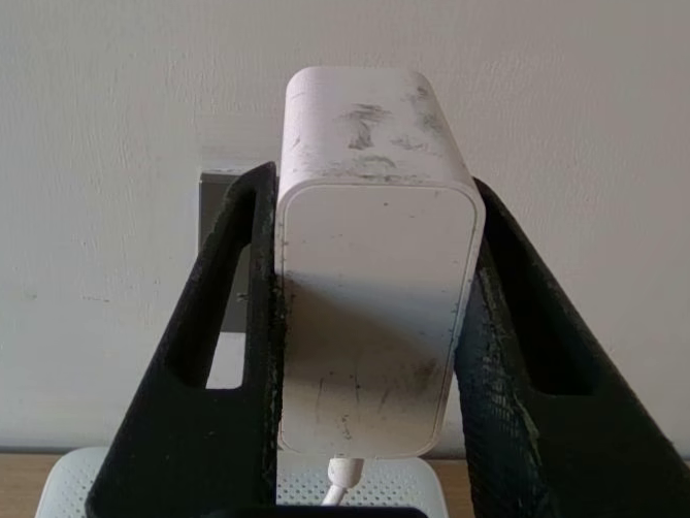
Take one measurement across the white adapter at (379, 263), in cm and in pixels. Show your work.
True size: about 2.9 cm
Endpoints: (276, 257), (473, 269)
Size in pixels = sqrt((473 - 276)^2 + (269 - 257)^2) = 197 px
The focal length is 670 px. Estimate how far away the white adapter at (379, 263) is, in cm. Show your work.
Depth = focal length * true size / size in pixels = 670 * 2.9 / 197 = 9.9 cm
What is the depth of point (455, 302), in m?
0.100
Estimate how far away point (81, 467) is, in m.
0.337
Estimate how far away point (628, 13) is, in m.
0.285
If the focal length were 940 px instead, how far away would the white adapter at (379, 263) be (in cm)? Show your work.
Depth = focal length * true size / size in pixels = 940 * 2.9 / 197 = 13.8 cm
